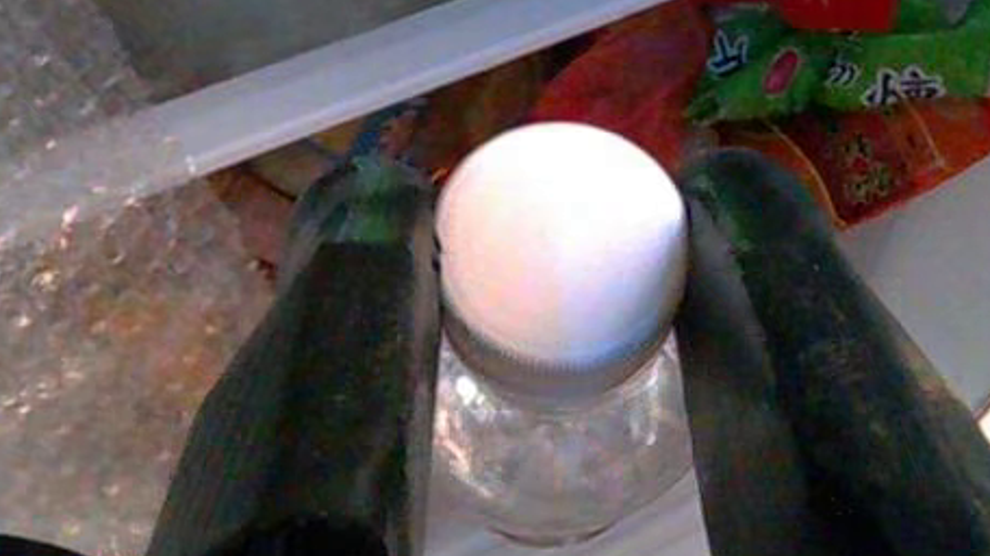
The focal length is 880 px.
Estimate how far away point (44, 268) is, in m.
0.205
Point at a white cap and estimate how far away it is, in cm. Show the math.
Location: (559, 220)
Edge pixels: (561, 124), (561, 396)
Size in the image = 396 − 124 = 272 px
Real size ≈ 2.8 cm
Distance = focal length × real size / size in the image = 880 × 2.8 / 272 = 9.1 cm
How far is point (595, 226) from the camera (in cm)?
8.8
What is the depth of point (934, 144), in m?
0.498
